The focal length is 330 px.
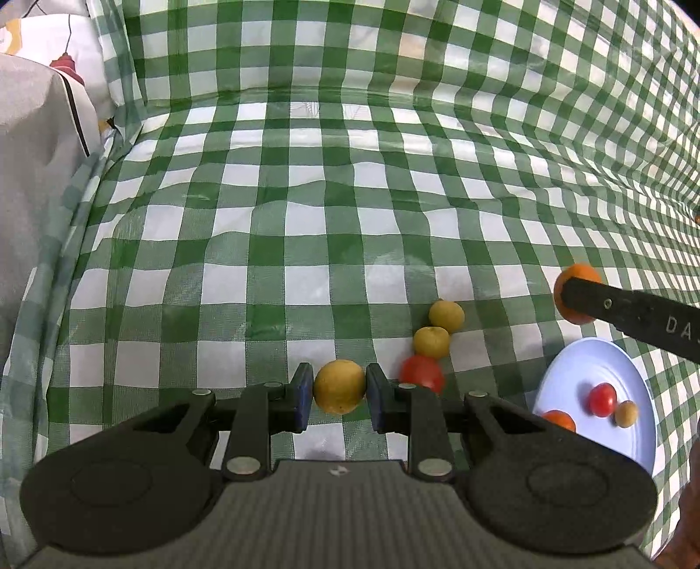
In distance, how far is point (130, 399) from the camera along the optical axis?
0.174m

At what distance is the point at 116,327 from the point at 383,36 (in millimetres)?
400

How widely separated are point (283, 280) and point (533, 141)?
0.427 metres

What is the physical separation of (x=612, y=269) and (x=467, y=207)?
0.227 metres

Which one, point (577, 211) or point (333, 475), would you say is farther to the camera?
point (577, 211)

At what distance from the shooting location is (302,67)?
12.35 inches

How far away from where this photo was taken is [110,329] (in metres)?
0.190

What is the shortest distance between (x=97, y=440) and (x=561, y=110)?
0.608 meters

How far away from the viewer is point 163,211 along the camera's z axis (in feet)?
0.788

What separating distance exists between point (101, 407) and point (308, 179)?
0.834 ft

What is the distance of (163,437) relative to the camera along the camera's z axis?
0.064m

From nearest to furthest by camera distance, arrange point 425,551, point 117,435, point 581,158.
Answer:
point 425,551 < point 117,435 < point 581,158

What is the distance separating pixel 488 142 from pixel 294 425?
1.330ft

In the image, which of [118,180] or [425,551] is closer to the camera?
[425,551]

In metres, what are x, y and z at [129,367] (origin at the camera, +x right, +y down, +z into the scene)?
(-0.144, 0.051, 0.183)

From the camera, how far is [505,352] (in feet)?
0.794

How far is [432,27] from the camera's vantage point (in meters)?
0.283

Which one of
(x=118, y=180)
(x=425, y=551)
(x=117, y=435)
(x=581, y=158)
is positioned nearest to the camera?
(x=425, y=551)

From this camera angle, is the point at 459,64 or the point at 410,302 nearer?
the point at 410,302

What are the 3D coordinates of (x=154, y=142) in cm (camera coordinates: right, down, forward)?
(-20.7, -16.4, 28.9)

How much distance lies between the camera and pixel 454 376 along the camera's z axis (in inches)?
9.06

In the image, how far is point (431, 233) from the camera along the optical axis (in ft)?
0.913

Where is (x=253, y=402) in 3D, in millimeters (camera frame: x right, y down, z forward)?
(-25, 32, 88)
